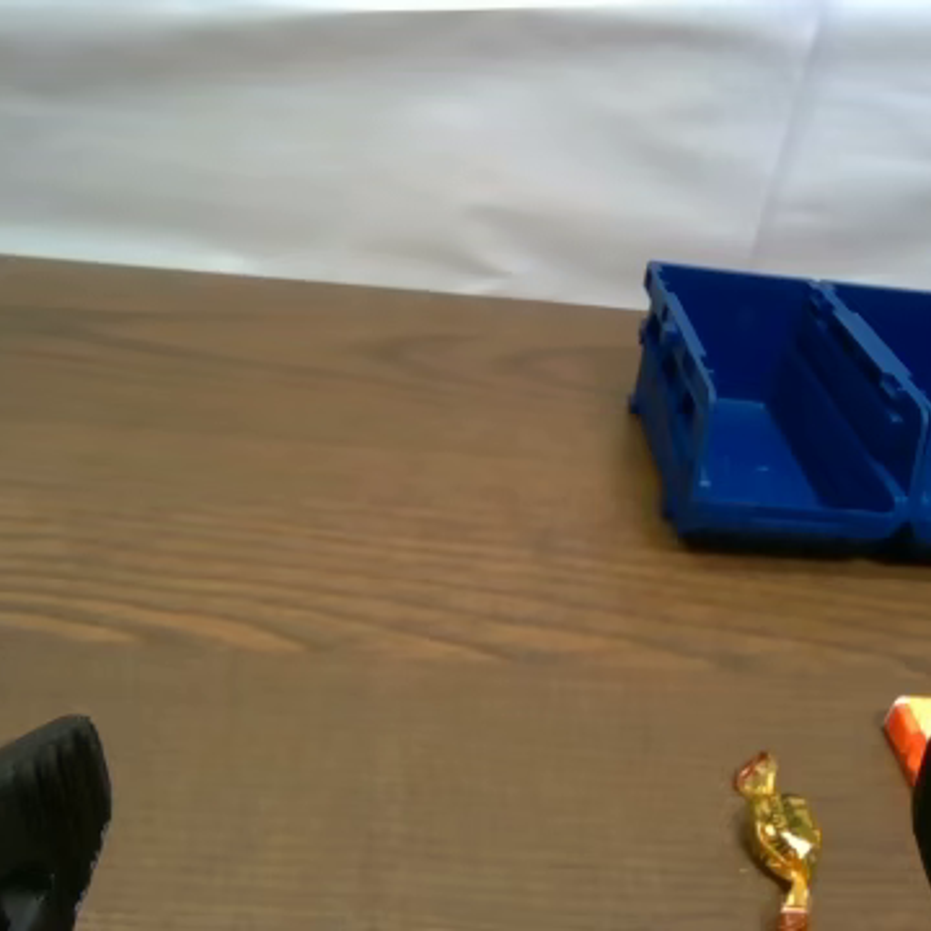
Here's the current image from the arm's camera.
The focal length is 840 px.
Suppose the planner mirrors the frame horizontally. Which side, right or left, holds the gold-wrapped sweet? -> Left
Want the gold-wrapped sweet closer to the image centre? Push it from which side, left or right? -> Right
